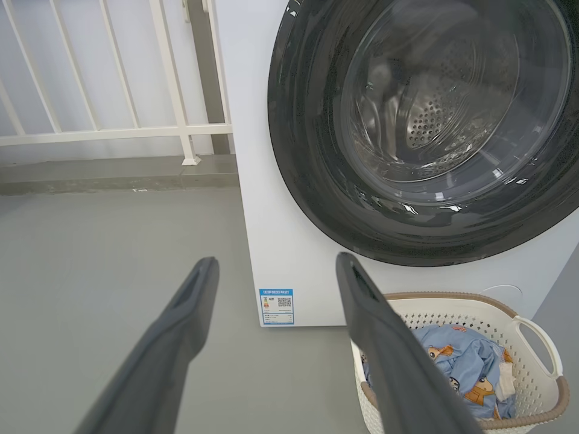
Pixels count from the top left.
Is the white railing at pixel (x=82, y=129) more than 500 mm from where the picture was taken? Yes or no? yes
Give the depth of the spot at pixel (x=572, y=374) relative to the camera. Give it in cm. The range from the camera to the spot at pixel (x=572, y=374) is 53.0 cm.
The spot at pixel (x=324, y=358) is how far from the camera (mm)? The depth of the spot at pixel (x=324, y=358) is 580 mm.
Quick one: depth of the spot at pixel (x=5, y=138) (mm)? The spot at pixel (x=5, y=138) lies at roughly 1172 mm from the camera.
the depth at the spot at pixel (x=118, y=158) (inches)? The camera sees the spot at pixel (x=118, y=158) at a depth of 52.2 in.
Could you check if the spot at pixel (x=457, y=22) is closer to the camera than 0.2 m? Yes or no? no
